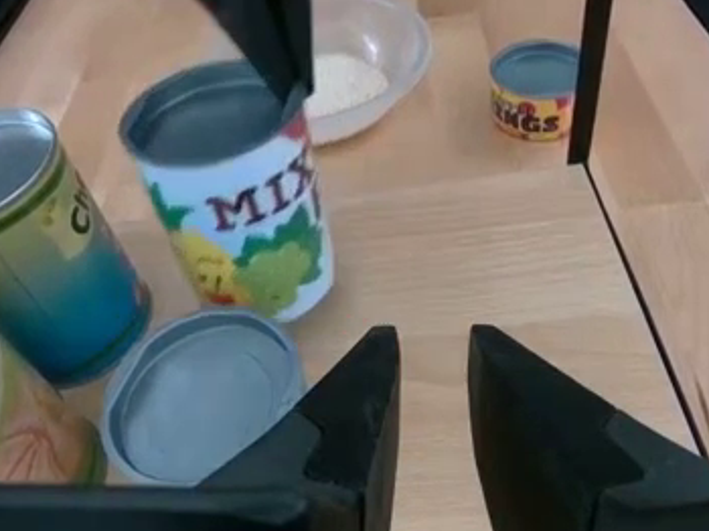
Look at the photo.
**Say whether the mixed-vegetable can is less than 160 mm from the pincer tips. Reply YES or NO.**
YES

